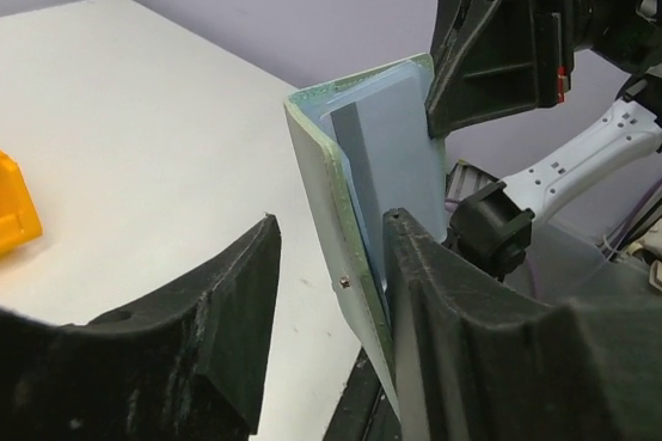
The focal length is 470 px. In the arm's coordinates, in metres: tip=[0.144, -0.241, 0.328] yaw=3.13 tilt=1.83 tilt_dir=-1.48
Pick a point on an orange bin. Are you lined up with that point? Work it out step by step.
Orange bin: at (2, 216)
Going straight down, the gripper lands: below the picture
Offset right in the picture ≈ -0.237 m
Offset up in the picture ≈ 0.211 m
Picture right, in the arm's axes = (cos(yaw), sin(yaw)) = (cos(3.13), sin(3.13)) = (-1.000, 0.012)
Picture up, in the arm's axes = (-sin(yaw), cos(yaw)) = (-0.012, -1.000)
Move = offset right × picture right + offset up × picture up = -0.237 × (-1.000, 0.012) + 0.211 × (-0.012, -1.000) = (0.234, -0.214) m
New position = tip + move = (0.144, -0.241) + (0.234, -0.214) = (0.378, -0.455) m
Length of the move = √(0.234² + (-0.214)²) = 0.317 m
Lined up (within 0.02 m)? 0.317 ≥ 0.02, so no
